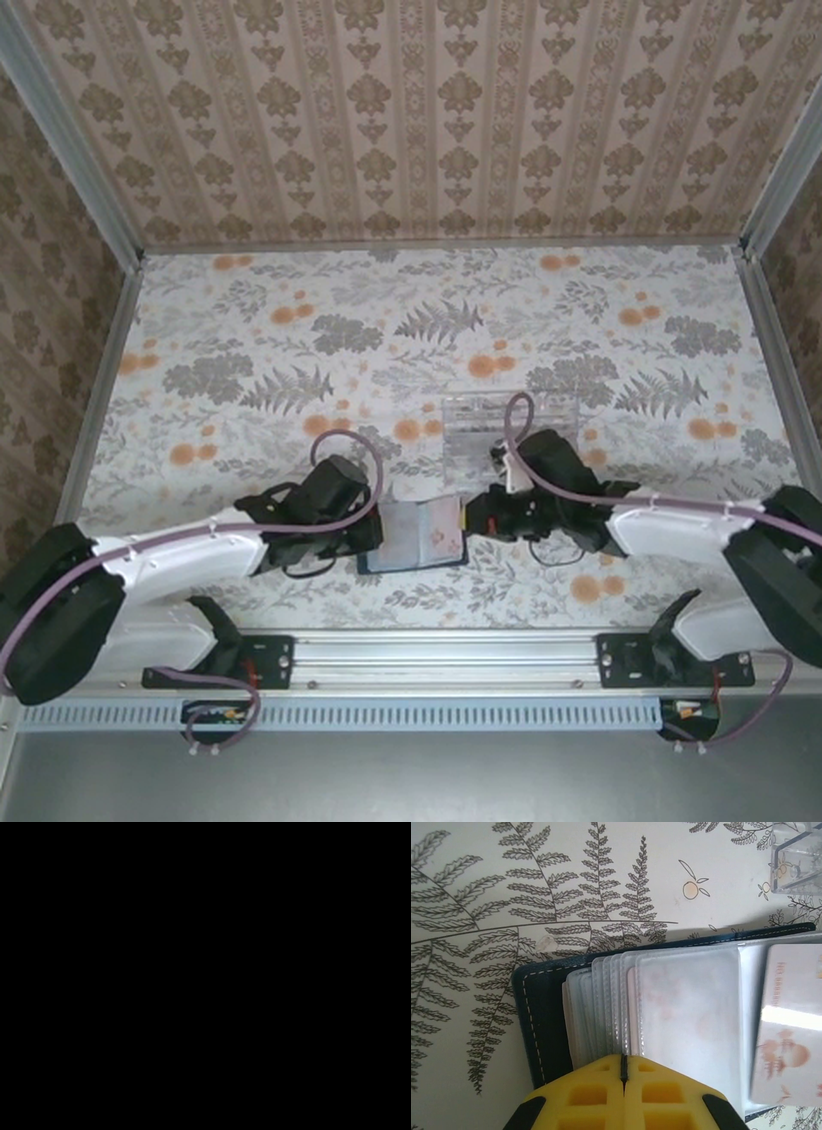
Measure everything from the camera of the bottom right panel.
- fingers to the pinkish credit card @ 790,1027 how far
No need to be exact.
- The distance separating the pinkish credit card @ 790,1027 from the fingertips is 0.08m.
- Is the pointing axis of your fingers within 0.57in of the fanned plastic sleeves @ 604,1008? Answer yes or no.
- no
